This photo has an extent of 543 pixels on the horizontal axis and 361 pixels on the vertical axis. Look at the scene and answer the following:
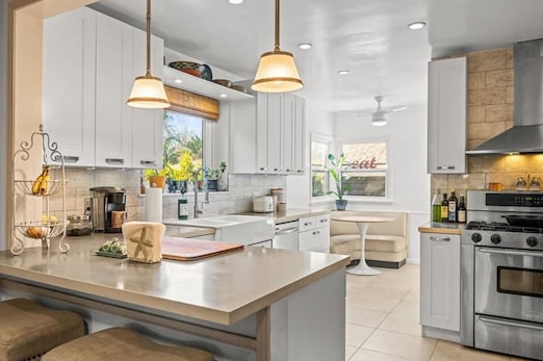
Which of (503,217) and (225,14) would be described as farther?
(503,217)

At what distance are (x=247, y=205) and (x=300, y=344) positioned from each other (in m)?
3.49

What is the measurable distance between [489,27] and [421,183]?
12.0 feet

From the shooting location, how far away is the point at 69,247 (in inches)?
83.6

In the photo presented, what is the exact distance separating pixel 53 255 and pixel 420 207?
598 cm

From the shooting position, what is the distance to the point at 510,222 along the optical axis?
346 cm

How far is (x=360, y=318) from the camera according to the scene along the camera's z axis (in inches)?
157

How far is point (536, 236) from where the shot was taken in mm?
3172

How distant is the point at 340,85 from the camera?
5.42 m

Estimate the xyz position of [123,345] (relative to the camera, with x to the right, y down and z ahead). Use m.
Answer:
(-0.51, 0.57, 1.41)

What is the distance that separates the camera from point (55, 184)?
2.64 m

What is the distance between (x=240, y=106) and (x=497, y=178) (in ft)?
8.78

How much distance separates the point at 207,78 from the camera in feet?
12.7

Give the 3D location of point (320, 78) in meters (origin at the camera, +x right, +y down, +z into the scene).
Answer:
(0.58, -1.21, 5.04)

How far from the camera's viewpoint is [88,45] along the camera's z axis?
8.81ft

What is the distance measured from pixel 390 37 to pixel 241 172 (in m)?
2.02

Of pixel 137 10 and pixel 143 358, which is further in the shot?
pixel 137 10

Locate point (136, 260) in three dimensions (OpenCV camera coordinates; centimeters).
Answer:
(-58, 34, 177)

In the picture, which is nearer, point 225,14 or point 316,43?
point 225,14

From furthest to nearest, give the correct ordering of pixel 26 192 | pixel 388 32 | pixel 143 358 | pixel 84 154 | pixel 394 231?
pixel 394 231
pixel 388 32
pixel 84 154
pixel 26 192
pixel 143 358

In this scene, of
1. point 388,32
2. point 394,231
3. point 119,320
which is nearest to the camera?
point 119,320

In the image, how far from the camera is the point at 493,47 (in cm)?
392

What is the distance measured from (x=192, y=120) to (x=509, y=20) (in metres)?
2.89
